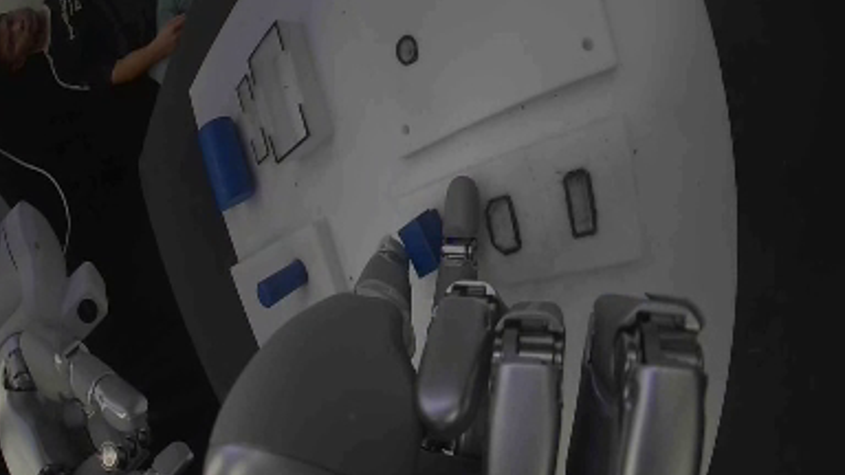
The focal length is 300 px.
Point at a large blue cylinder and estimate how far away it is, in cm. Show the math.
Pixel: (221, 148)
Endpoints: (213, 121), (238, 203)
Size in the image = sqrt((238 - 213)^2 + (203 - 121)^2) = 86 px
True size ≈ 6.0 cm
Distance from the camera = focal length * true size / size in the image = 300 * 6.0 / 86 = 20.9 cm
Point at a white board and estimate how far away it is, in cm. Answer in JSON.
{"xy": [511, 12], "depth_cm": 9.8}
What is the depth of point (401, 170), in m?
0.160
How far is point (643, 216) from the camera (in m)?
0.102
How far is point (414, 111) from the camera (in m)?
0.137
